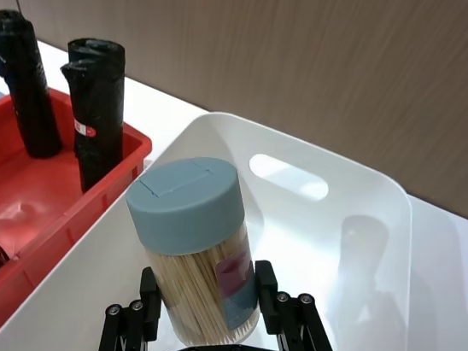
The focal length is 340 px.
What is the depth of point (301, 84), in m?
0.417
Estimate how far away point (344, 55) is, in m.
0.371
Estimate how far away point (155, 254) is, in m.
0.131
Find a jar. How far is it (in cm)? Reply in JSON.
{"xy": [185, 204], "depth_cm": 11.8}
